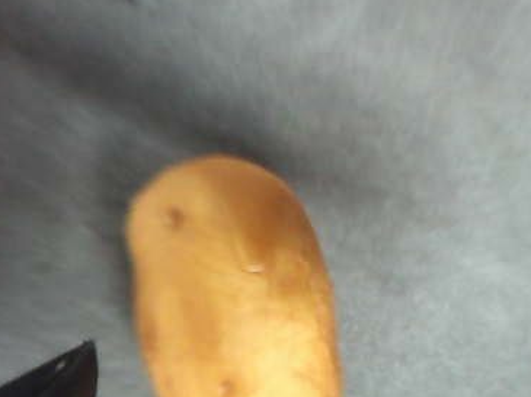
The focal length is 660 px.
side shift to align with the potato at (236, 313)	left: 2 centimetres
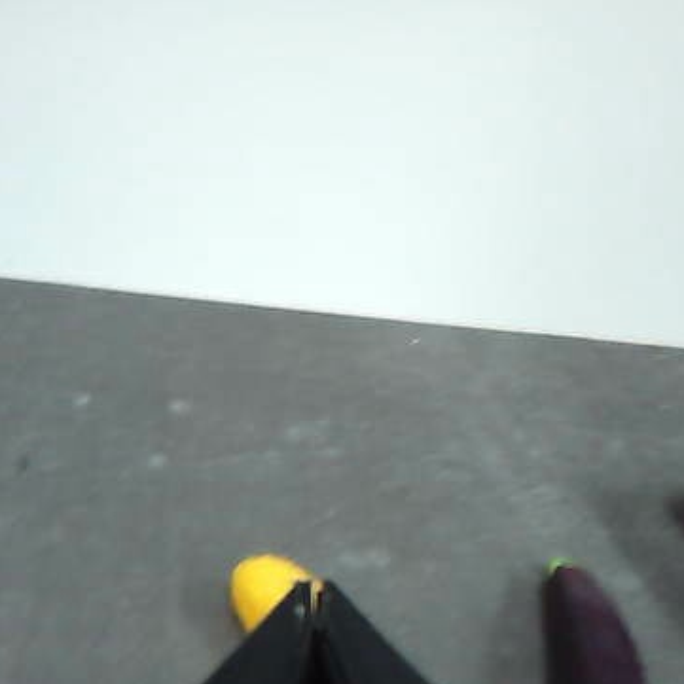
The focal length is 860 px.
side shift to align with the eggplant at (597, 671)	right: 13 centimetres
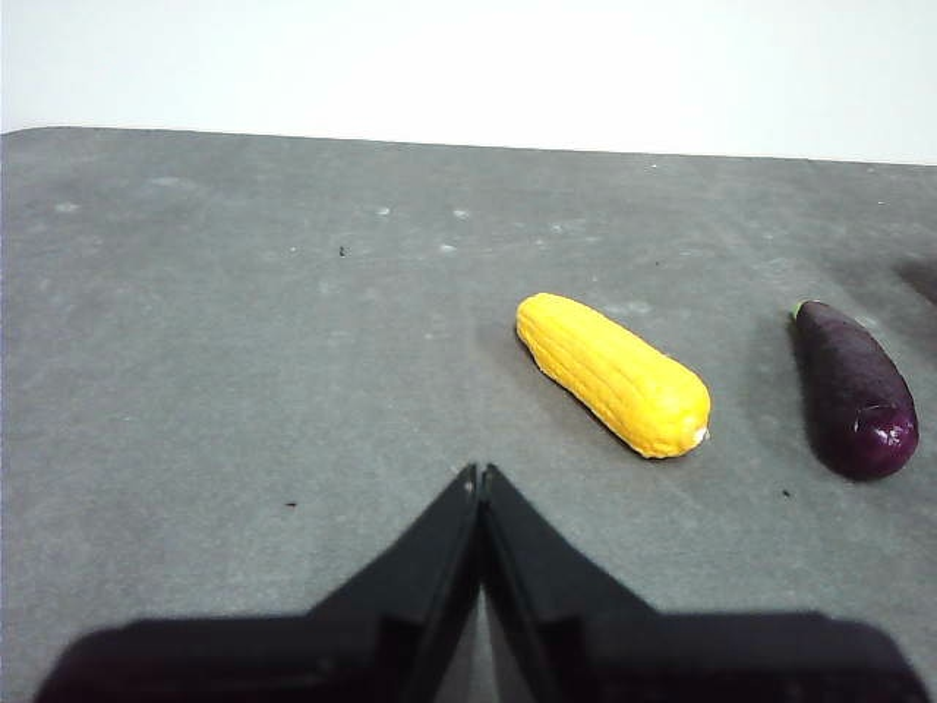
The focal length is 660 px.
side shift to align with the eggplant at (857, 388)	right: 18 centimetres
